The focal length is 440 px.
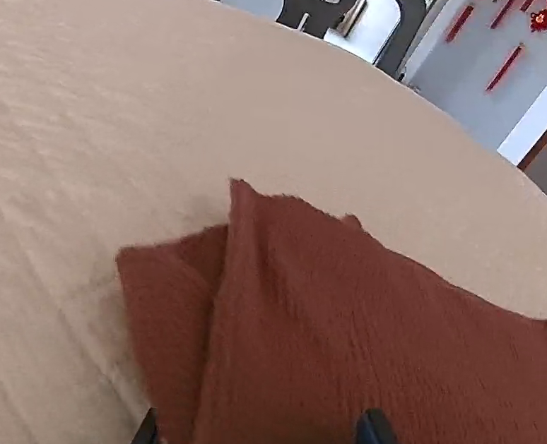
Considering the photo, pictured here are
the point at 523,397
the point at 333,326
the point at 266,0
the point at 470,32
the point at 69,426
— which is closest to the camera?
the point at 69,426

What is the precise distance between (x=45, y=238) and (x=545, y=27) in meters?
2.720

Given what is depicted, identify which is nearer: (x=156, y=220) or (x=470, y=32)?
(x=156, y=220)

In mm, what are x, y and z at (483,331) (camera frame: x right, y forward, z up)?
(110, 203, -53)

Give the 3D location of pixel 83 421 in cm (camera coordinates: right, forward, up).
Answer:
(-5.4, 10.4, -5.4)

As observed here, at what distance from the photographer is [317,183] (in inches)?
10.26

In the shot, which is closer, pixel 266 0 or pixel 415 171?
pixel 415 171

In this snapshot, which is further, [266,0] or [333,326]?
[266,0]

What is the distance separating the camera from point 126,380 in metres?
0.120

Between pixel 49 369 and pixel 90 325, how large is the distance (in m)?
0.022

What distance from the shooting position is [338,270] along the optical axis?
181 mm

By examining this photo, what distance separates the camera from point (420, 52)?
10.521ft

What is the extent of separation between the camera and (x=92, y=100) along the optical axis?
0.229 metres

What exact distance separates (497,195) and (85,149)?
0.417 meters

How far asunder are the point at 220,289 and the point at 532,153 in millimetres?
2537

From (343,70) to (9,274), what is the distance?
44.7 cm

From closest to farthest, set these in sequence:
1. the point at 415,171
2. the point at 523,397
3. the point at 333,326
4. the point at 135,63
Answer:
the point at 333,326 < the point at 523,397 < the point at 135,63 < the point at 415,171

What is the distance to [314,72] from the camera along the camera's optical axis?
436 mm

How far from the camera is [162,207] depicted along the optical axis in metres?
0.187

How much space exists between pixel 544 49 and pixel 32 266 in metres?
2.630

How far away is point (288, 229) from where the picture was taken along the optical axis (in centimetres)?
18.8

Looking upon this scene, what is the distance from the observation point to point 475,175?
0.446 metres

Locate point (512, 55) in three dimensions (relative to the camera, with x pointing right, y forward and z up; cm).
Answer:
(141.4, 223.2, 107.6)
